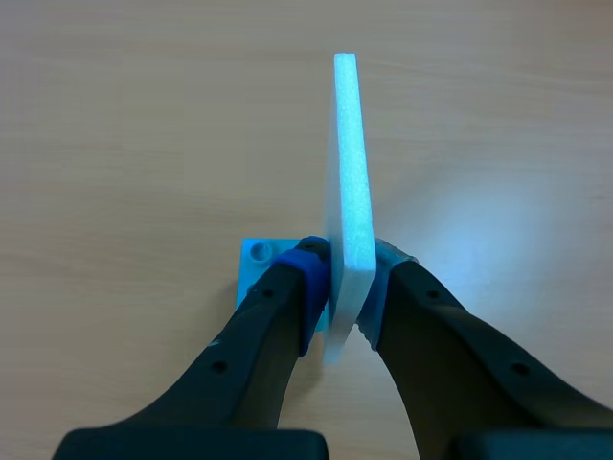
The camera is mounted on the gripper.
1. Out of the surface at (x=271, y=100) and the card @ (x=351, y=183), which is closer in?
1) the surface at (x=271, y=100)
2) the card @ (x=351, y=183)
2
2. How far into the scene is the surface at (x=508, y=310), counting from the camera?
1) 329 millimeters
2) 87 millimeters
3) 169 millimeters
3
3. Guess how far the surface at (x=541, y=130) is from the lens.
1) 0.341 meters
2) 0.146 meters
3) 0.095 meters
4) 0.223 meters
4
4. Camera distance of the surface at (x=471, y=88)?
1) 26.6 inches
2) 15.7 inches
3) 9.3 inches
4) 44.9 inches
3
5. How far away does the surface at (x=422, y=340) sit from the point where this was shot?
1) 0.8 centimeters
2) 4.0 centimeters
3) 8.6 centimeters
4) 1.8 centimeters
3
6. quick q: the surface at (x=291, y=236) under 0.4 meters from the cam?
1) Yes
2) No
1
